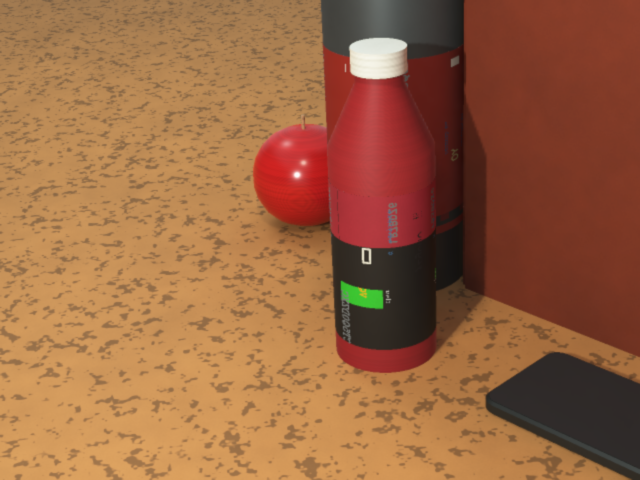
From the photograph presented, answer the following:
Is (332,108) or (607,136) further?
(332,108)

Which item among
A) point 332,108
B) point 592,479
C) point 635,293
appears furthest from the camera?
point 332,108

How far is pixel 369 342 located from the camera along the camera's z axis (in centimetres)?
67.7

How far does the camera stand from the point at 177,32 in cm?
134.9

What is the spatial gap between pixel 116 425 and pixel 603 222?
0.950ft

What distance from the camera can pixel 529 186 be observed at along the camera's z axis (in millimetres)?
703

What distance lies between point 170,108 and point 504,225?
1.555ft

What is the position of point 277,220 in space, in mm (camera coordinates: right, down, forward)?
(-31, -14, 879)

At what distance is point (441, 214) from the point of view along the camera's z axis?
74.9 centimetres

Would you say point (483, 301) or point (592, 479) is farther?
point (483, 301)

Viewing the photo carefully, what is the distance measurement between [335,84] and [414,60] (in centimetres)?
5.4

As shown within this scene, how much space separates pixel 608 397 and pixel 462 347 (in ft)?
0.326

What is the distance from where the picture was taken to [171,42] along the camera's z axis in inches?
51.73

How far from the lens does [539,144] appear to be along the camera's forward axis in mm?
688

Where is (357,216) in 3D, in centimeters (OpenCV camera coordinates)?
(2.0, -1.3, 64.6)

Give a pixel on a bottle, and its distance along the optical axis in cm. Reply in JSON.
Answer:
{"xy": [382, 217], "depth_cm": 64.2}

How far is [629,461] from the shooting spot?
23.04 inches

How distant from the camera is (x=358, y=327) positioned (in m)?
0.677
